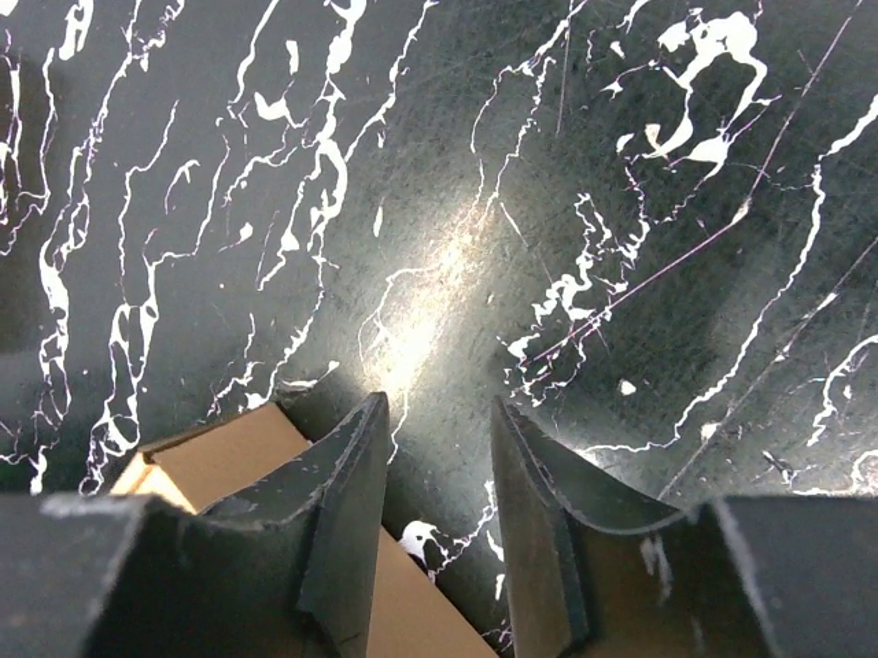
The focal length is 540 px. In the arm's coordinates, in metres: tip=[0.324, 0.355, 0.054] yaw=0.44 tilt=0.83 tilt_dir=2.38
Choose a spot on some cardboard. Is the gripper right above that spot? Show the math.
Cardboard: at (194, 469)
Where the gripper would land: (483, 378)
Gap right in the image ≈ -0.083 m
Gap up in the image ≈ -0.027 m
Image right, in the arm's axes = (cos(yaw), sin(yaw)) = (cos(0.44), sin(0.44)) = (0.905, 0.426)
Image up, in the arm's axes = (-sin(yaw), cos(yaw)) = (-0.426, 0.905)
Move = gap right * image right + gap up * image up = -0.083 * (0.905, 0.426) + (-0.027) * (-0.426, 0.905) = (-0.064, -0.060) m
Target = tip + move = (0.324, 0.355) + (-0.064, -0.060) = (0.260, 0.295) m
Distance to move = sqrt((-0.064)^2 + (-0.060)^2) = 0.088 m
Lined up (within 0.02 m)? 0.088 >= 0.02, so no
